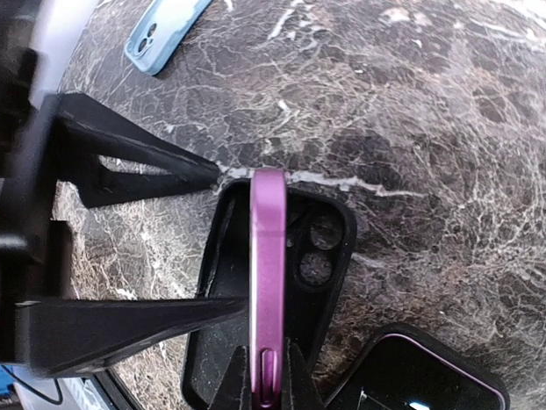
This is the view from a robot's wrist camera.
(1) depth of the spot at pixel x=356, y=386
[centimetres]
Solution: 11.4 centimeters.
(2) Find the depth of the spot at pixel x=298, y=7. [centimetres]
Solution: 16.3 centimeters.
(3) Say whether the spot at pixel x=375, y=298 is located less than 7 centimeters from the camera that shot this.
Solution: Nope.
(4) How far does the spot at pixel x=224, y=247 lie from the point of view of this shot? [centimetres]
Solution: 16.7 centimeters.
(5) Which lies at a shorter distance from the camera: the spot at pixel x=256, y=88 or the spot at pixel x=493, y=234?
Solution: The spot at pixel x=493, y=234.
(6) How far do you reckon the spot at pixel x=493, y=234 is from the spot at pixel x=375, y=298? [centimetres]
Solution: 6.0 centimeters.
(7) If I drew a straight line from the spot at pixel x=224, y=247 to the spot at pixel x=256, y=88, how long would it be? [centimetres]
Solution: 9.6 centimeters.
